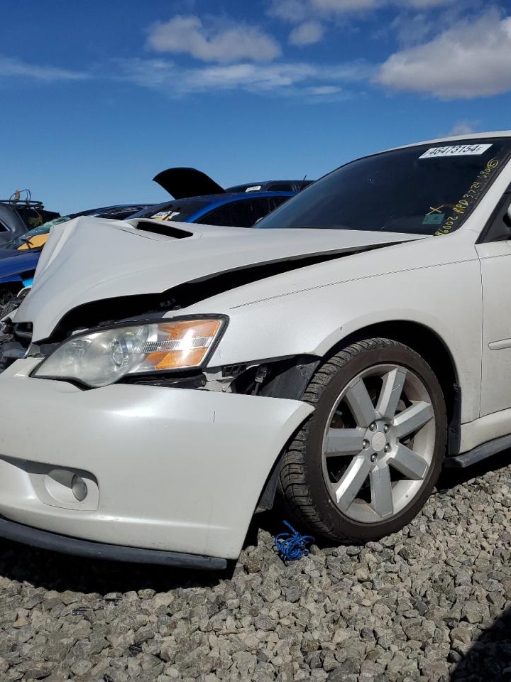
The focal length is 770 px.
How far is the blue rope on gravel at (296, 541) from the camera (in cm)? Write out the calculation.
Edges: (275, 536), (307, 555)
Real size ≈ 13.0 cm
Size in the image = √((307 - 275)² + (555 - 536)²) = 37 px
Distance = focal length × real size / size in the image = 770 × 13.0 / 37 = 270.5 cm
